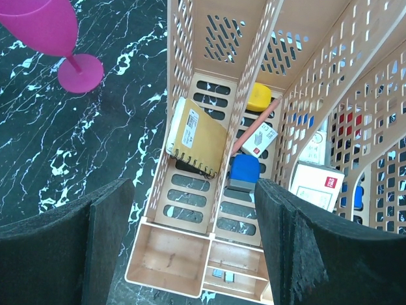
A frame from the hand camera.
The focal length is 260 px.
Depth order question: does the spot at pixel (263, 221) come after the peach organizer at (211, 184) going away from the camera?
No.
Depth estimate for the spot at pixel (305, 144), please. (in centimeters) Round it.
Roughly 29 centimeters.
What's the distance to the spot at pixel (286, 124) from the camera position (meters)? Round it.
Roughly 0.38 meters.
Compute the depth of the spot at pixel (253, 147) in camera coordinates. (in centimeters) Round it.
Roughly 39 centimeters.
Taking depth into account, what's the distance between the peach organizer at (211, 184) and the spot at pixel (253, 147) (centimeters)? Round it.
Roughly 9 centimeters.
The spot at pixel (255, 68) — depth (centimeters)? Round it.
Roughly 23 centimeters.
